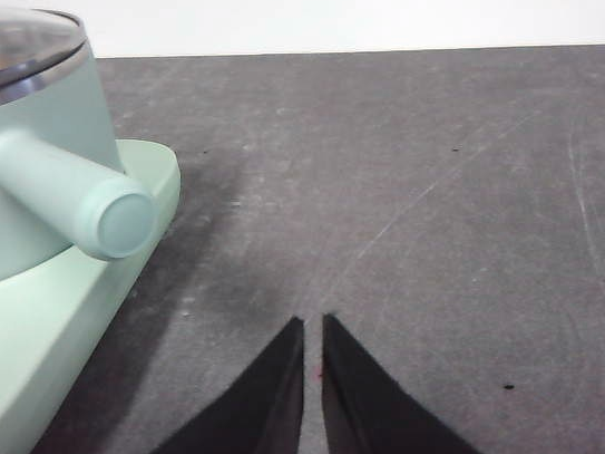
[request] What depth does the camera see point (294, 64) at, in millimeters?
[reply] Its depth is about 655 millimetres.
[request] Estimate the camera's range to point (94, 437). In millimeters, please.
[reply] Point (94, 437) sits about 236 millimetres away.
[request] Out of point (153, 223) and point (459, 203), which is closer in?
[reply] Point (153, 223) is in front.
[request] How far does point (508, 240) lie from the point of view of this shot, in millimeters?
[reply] 332 millimetres.
